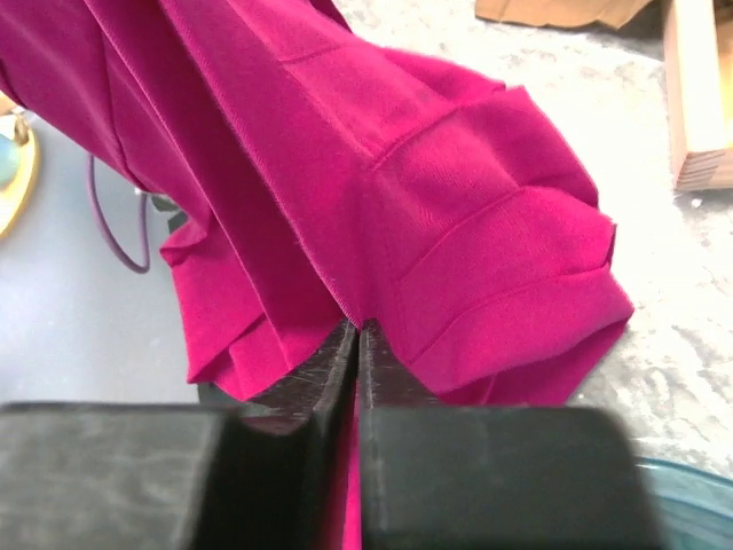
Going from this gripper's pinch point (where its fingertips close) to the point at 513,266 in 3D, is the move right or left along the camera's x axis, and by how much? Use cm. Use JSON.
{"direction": "right", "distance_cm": 6.8}

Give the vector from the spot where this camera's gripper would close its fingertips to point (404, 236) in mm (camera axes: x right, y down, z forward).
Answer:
(16, -32, 17)

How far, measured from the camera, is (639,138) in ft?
0.968

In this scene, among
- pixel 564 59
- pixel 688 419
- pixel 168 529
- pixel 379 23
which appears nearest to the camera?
pixel 168 529

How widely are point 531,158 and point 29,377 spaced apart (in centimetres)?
56.9

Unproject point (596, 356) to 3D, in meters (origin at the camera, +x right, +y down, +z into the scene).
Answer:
(0.130, 0.050, 0.264)

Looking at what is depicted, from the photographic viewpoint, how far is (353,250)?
0.149 meters

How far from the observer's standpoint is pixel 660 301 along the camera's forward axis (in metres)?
0.265

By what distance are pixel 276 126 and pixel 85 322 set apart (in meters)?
0.462

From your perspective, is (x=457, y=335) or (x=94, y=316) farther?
(x=94, y=316)

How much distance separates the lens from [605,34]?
32.3cm

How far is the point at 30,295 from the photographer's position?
0.543m

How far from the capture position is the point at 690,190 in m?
0.271

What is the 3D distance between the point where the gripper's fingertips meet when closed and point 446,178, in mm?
74

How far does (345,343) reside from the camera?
11.8 cm

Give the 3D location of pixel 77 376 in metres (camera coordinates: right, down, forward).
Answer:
(-0.311, 0.108, 0.465)

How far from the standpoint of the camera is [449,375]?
0.189m

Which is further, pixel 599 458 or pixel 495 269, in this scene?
pixel 495 269

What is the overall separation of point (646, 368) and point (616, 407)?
28 millimetres

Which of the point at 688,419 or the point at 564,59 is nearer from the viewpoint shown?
the point at 688,419

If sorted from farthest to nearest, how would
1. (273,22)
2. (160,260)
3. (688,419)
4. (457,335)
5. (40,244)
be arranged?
(40,244), (160,260), (688,419), (457,335), (273,22)

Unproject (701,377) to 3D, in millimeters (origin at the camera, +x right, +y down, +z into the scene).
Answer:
(181, 58, 248)

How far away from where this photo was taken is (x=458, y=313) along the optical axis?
19.1 centimetres

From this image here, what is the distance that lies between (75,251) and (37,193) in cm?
15.0

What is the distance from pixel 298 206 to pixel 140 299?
0.388 metres

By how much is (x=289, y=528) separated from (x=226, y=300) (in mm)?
321

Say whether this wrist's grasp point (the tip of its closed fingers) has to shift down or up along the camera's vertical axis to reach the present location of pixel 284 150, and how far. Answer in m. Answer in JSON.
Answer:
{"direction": "up", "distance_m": 0.055}
